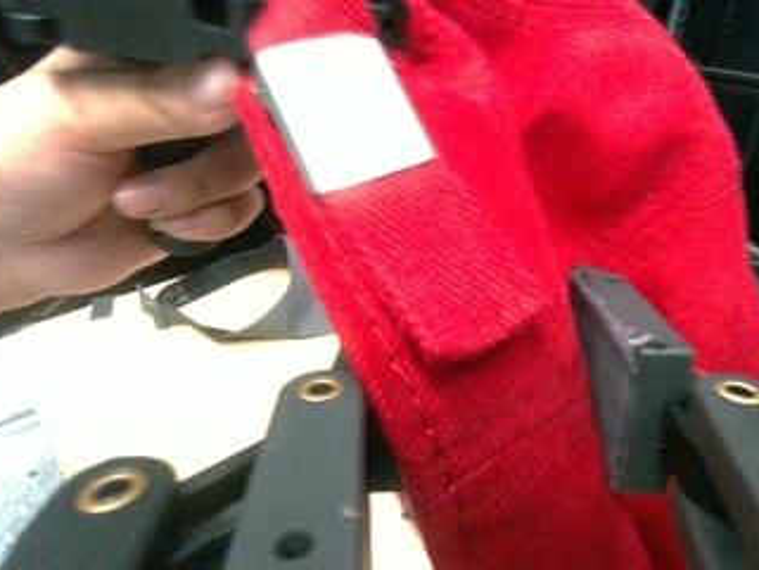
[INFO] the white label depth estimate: 0.103m
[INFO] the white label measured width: 0.027m
